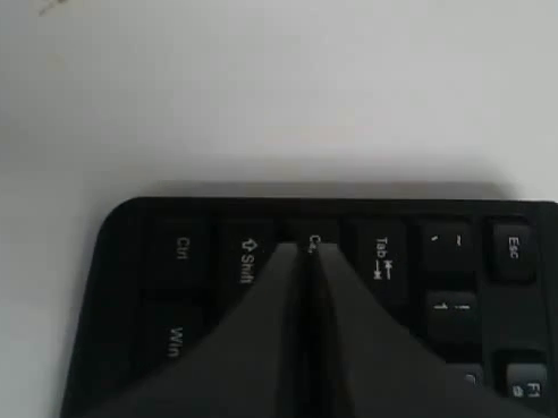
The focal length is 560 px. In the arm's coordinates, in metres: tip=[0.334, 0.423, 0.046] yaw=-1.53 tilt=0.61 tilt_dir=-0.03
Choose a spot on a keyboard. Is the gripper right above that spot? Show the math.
Keyboard: at (475, 275)
Where the gripper would land: (292, 310)
Error right in the image ≈ 0.051 m
Error up in the image ≈ 0.010 m
Image right, in the arm's axes = (cos(yaw), sin(yaw)) = (cos(-1.53), sin(-1.53)) = (0.041, -0.999)
Image up, in the arm's axes = (-sin(yaw), cos(yaw)) = (0.999, 0.041)
Move = error right × image right + error up × image up = 0.051 × (0.041, -0.999) + 0.010 × (0.999, 0.041) = (0.012, -0.051) m
Target = tip + move = (0.334, 0.423) + (0.012, -0.051) = (0.346, 0.372) m
Distance to move = √(0.012² + (-0.051)²) = 0.052 m
Lined up (within 0.02 m)? 0.052 ≥ 0.02, so no
